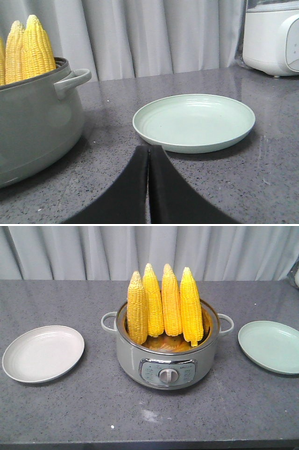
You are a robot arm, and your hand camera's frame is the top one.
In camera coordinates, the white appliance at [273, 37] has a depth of 56.6 cm.
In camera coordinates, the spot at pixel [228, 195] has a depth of 25.8 cm.
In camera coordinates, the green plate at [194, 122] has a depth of 41.5 cm.
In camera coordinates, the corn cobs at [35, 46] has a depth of 37.5 cm.
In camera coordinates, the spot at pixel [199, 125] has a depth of 40.2 cm.
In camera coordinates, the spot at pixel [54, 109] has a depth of 31.3 cm.
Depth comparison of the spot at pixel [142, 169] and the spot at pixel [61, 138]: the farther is the spot at pixel [61, 138].
